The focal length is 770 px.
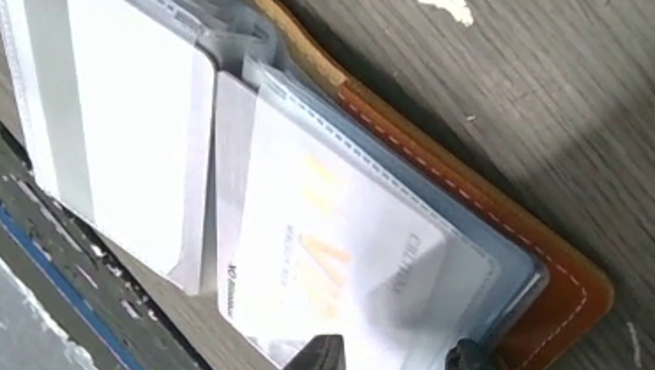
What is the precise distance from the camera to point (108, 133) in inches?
6.97

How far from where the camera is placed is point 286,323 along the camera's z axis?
0.18 metres

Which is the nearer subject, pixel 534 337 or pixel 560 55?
pixel 560 55

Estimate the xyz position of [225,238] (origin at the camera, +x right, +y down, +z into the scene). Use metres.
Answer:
(-0.022, 0.012, 0.174)

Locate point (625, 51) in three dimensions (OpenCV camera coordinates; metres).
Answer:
(0.039, -0.017, 0.098)

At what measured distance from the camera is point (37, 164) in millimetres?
213

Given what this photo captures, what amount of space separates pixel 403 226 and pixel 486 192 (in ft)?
0.05

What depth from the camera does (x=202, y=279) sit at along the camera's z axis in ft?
0.65

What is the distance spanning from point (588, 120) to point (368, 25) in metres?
0.04

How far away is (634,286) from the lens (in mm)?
117

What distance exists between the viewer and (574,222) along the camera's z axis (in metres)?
0.12

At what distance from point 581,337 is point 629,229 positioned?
25 mm

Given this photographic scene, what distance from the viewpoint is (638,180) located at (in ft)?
0.35

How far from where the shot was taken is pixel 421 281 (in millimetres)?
133

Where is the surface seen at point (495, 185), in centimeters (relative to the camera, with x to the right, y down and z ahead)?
(2.7, 0.0, 12.2)

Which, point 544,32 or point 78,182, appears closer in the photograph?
point 544,32

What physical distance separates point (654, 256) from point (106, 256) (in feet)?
0.71

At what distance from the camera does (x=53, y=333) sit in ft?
1.28

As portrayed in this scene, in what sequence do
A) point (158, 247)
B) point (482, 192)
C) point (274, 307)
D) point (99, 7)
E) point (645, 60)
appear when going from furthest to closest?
point (158, 247), point (274, 307), point (99, 7), point (482, 192), point (645, 60)

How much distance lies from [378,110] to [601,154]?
0.124ft

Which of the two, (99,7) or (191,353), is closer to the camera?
(99,7)

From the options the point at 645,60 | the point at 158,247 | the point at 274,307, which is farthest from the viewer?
the point at 158,247
